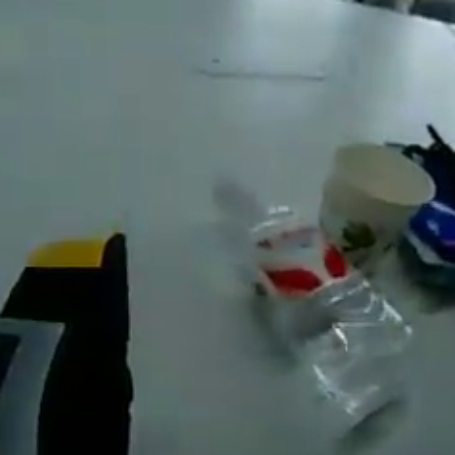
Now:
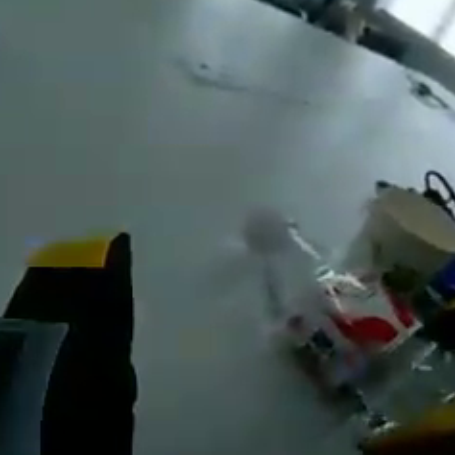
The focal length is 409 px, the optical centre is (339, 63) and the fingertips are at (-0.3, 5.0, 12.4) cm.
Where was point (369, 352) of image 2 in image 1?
[306, 305]
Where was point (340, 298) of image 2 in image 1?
[275, 254]
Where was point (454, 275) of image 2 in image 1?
out of view
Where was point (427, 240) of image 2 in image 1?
[375, 195]
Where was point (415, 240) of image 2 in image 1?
[365, 196]
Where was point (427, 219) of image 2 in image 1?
[386, 174]
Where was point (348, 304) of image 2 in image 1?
[281, 259]
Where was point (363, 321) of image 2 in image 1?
[293, 275]
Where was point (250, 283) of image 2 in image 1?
[225, 251]
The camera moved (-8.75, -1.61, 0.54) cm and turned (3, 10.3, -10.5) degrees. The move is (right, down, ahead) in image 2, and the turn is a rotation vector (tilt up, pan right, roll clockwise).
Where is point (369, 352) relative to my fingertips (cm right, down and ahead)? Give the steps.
Same point in image 1: (306, 305)
Lens distortion: too large to triangulate
Depth ~ 15.6 cm
Right of the camera ~ 1.4 cm
Down from the camera ~ 13.5 cm
From the fingertips = (right, down, depth) - fingertips = (1.4, 13.5, 15.6) - (-0.3, 5.0, 12.4) = (1.7, 8.5, 3.2) cm
Is that point where the fingertips would close? no
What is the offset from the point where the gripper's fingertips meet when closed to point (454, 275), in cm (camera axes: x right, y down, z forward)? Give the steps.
Same point in image 1: out of view, so can't triangulate
Depth ~ 31.6 cm
Right of the camera ~ 10.1 cm
Down from the camera ~ 18.7 cm
From the fingertips = (right, down, depth) - fingertips = (10.1, 18.7, 31.6) - (-0.3, 5.0, 12.4) = (10.4, 13.7, 19.2) cm
Is that point where the fingertips would close? no
